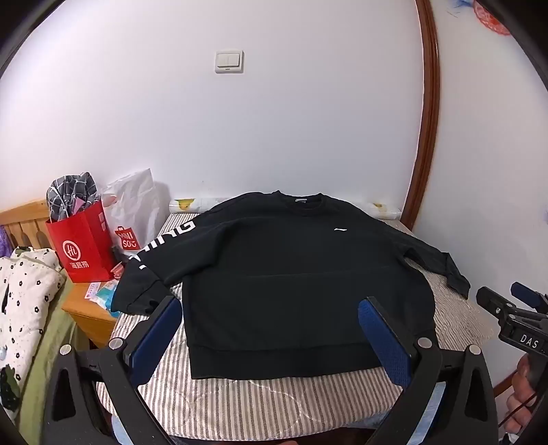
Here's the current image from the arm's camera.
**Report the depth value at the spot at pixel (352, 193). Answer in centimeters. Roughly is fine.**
~71 centimeters

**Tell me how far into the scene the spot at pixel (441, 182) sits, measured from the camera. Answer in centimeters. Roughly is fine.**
~59 centimeters

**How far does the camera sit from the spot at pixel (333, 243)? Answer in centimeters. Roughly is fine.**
~54 centimeters

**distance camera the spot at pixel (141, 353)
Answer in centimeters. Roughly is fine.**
~6 centimeters

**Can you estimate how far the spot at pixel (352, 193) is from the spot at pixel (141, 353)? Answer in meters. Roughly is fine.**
~0.76 meters

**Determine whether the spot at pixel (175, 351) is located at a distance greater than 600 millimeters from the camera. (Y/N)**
N

